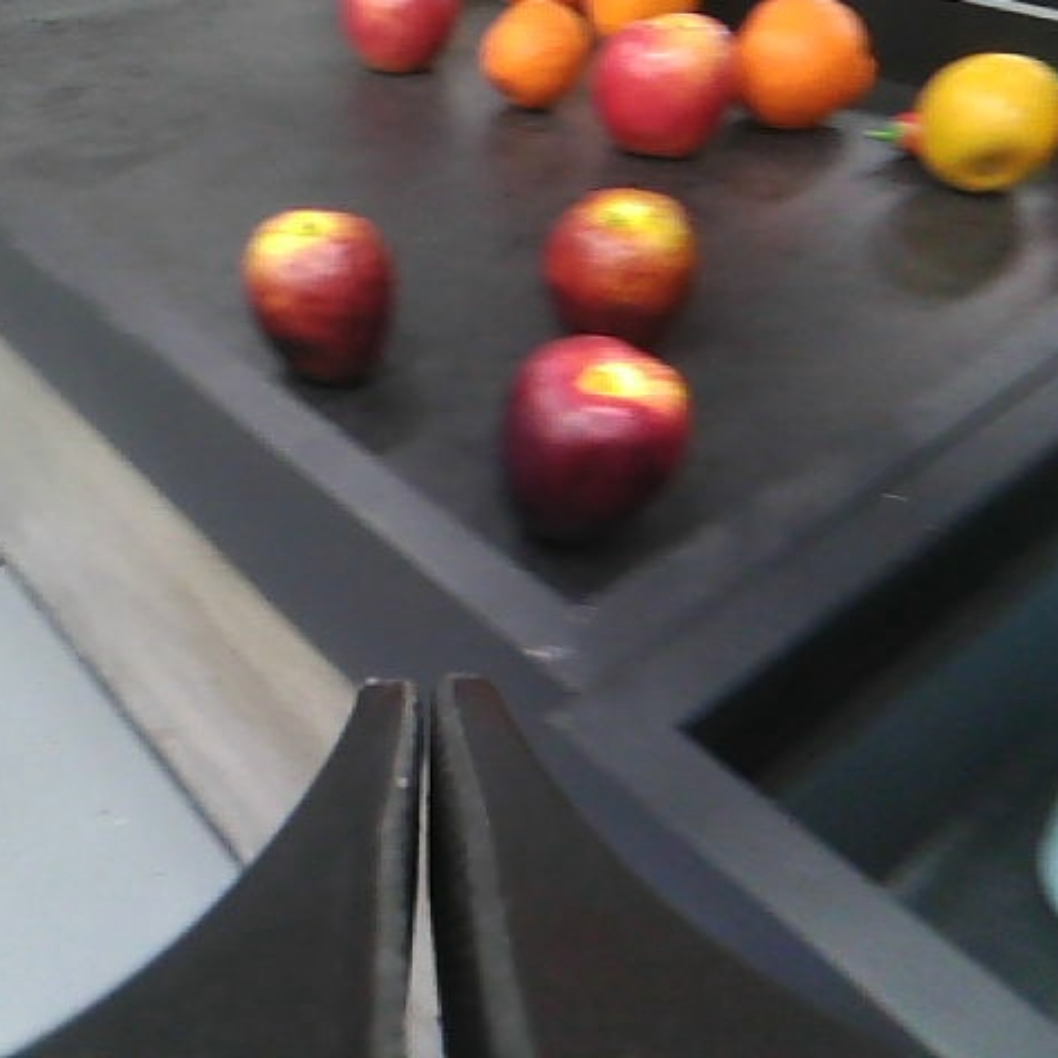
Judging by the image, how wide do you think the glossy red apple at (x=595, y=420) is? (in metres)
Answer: 0.068
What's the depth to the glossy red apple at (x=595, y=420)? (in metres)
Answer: 0.411
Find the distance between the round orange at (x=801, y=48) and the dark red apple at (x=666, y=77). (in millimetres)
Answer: 111
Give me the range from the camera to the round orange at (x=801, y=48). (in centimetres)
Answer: 78.4
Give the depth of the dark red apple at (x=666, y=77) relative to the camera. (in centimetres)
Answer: 75.1
